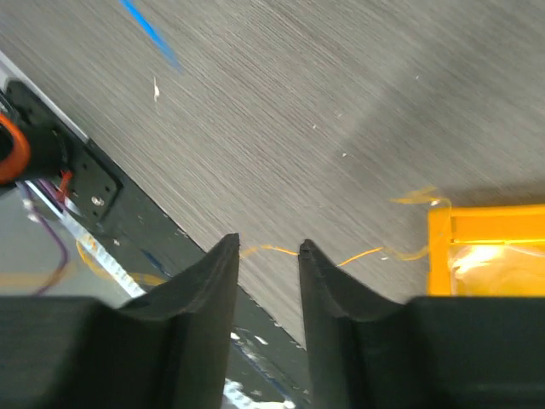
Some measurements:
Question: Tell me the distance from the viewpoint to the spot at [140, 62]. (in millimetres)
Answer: 332 millimetres

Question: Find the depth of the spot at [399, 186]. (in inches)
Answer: 10.5 inches

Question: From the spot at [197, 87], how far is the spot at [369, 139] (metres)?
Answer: 0.166 metres

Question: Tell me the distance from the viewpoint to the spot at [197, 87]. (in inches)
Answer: 12.4 inches

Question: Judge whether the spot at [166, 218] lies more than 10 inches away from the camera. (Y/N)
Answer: Y

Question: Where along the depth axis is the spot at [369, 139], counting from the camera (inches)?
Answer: 10.5 inches

